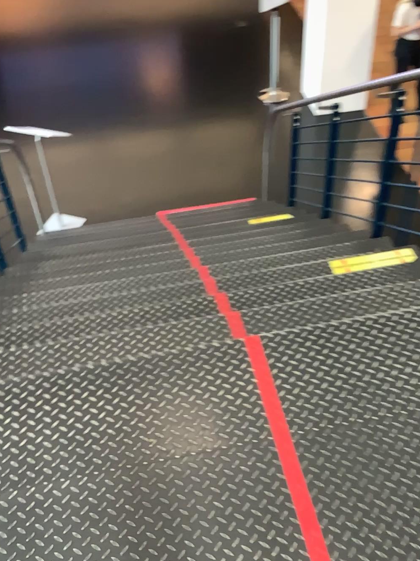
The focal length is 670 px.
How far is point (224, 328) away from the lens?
2388mm

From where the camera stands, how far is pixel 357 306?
241cm

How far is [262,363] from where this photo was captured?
6.66 feet

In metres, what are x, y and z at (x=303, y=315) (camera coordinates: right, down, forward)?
(0.33, 0.13, 2.39)

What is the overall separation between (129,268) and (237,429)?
1982mm

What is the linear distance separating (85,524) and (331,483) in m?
0.64

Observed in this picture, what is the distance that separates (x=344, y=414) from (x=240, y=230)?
2.78 metres

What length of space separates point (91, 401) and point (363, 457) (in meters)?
0.81

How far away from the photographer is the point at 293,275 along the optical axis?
3.00m

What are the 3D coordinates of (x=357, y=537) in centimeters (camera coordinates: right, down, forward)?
(36, 63, 162)

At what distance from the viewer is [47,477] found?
1.79 meters

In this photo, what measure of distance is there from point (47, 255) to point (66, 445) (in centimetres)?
294

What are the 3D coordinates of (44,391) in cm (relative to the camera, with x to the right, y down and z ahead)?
(-51, 34, 209)

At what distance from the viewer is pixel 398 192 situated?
11.4 feet

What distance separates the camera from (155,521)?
66.4 inches

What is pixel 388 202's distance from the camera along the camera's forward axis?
3564mm

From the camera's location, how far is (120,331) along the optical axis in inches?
100
